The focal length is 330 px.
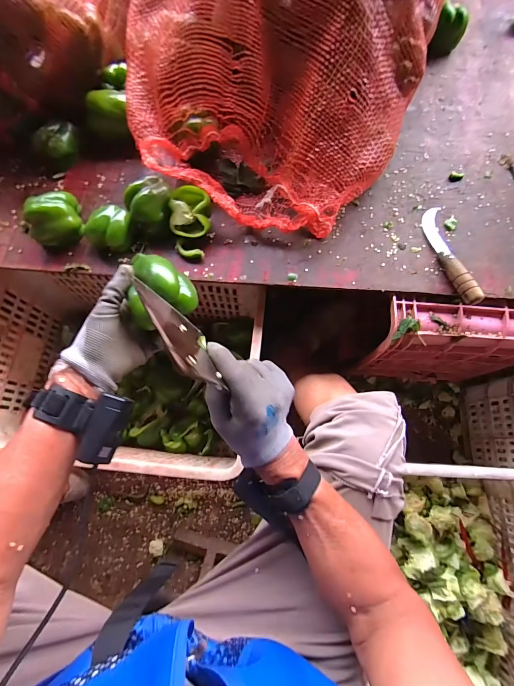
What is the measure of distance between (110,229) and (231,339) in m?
0.369

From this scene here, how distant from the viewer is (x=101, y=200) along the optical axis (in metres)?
0.586

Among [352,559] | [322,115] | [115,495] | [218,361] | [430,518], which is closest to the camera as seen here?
[218,361]

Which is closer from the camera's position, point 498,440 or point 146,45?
point 146,45

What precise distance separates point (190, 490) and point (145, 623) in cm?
44.2

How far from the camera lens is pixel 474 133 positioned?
24.12 inches

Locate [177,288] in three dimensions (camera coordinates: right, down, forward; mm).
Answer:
(-90, -62, 368)

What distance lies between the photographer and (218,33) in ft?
1.463

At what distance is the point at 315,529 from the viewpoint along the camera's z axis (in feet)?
1.118

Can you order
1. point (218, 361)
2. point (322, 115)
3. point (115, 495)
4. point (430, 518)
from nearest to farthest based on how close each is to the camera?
point (218, 361) < point (322, 115) < point (430, 518) < point (115, 495)

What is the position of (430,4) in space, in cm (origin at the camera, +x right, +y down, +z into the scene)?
(30.1, -58.5, 56.3)

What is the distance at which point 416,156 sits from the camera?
0.601m

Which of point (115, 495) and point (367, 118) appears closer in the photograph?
point (367, 118)

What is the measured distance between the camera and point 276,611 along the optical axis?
0.375m

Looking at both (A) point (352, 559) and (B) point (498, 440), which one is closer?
(A) point (352, 559)

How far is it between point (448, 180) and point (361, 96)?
0.769ft

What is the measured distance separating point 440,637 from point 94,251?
659 mm

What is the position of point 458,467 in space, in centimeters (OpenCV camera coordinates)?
(31.6, 19.6, 51.2)

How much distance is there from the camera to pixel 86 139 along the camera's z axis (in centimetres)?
62.3

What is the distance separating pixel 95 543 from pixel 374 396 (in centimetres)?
69.8

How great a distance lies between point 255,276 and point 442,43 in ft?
2.064

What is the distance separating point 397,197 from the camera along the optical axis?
575 millimetres

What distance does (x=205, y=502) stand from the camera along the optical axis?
0.757 metres
